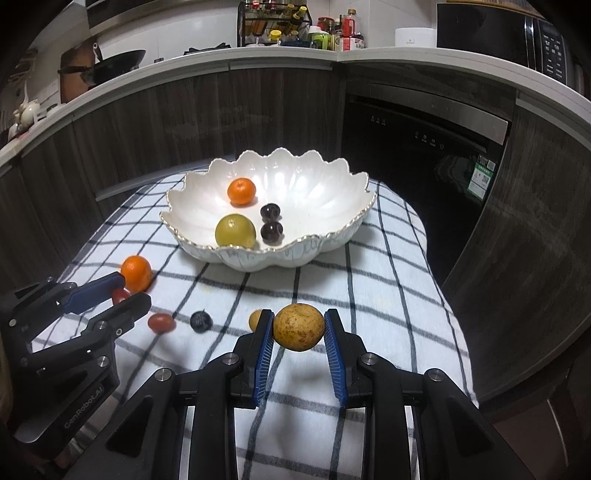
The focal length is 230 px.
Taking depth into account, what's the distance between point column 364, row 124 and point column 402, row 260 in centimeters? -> approx. 57.0 cm
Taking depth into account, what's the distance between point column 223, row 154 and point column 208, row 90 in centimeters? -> approx. 24.5 cm
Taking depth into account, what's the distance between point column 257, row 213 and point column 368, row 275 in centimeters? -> approx. 18.9 cm
